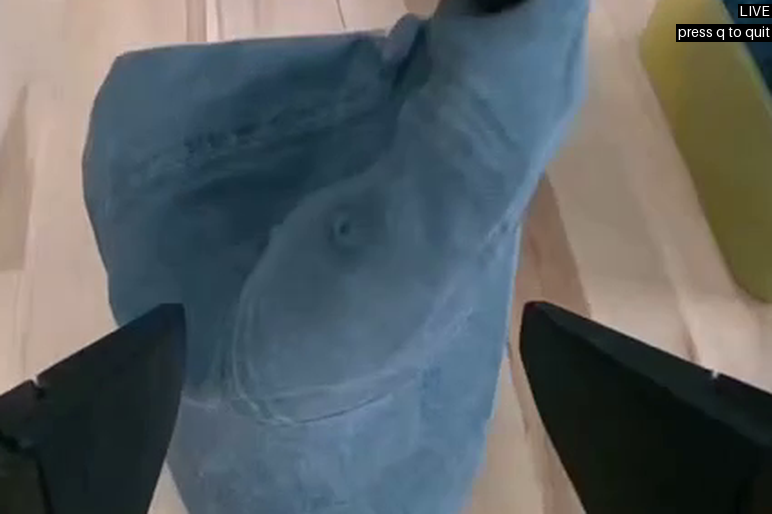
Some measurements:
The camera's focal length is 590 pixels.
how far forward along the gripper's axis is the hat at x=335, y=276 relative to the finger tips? 1.9 centimetres
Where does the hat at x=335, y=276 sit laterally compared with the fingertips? left 0.5 centimetres
